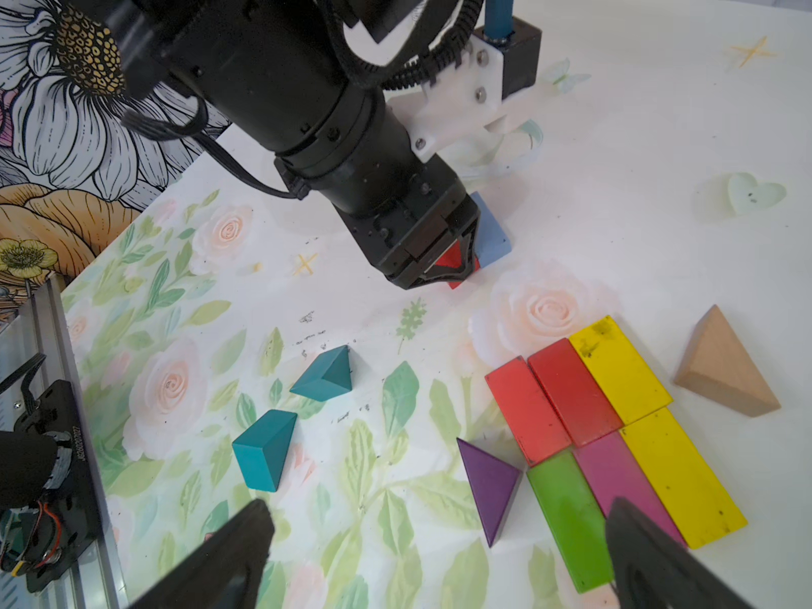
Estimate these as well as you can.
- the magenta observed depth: 0.189 m.
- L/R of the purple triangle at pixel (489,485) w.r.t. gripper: Right.
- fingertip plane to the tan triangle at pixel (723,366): 0.091 m.
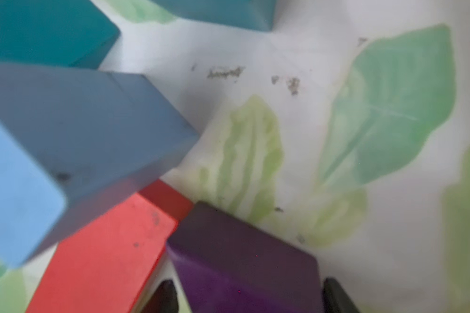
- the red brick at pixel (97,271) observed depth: 0.099 m.
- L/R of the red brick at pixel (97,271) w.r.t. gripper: Left.
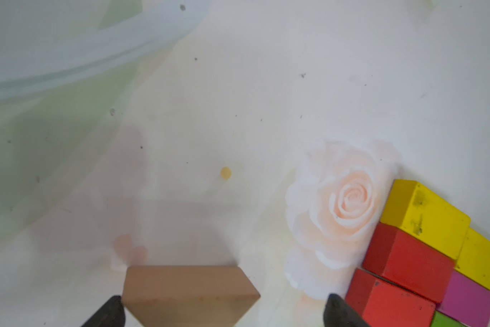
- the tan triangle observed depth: 0.097 m.
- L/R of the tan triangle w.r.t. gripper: Left.
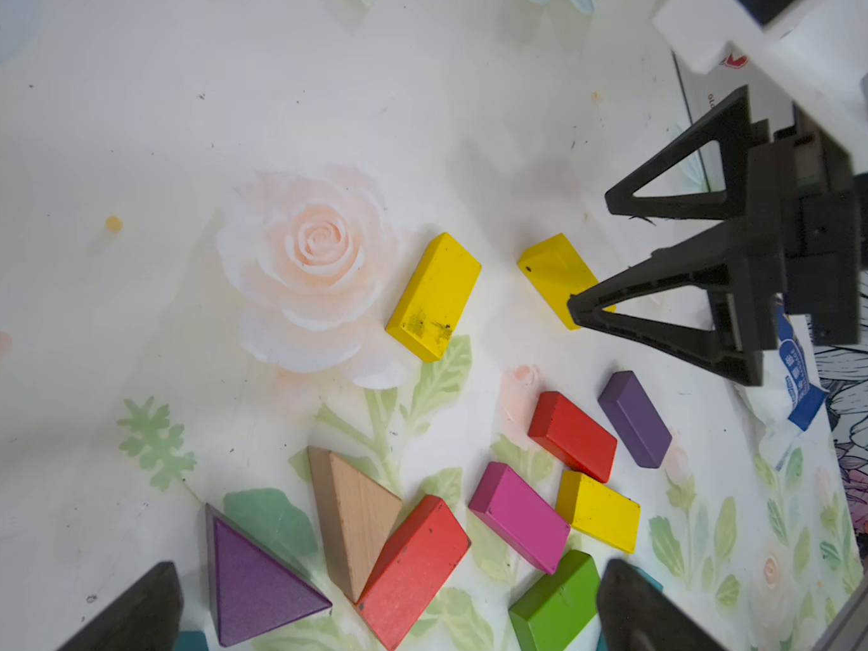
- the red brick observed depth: 0.199 m.
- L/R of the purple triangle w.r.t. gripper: Left.
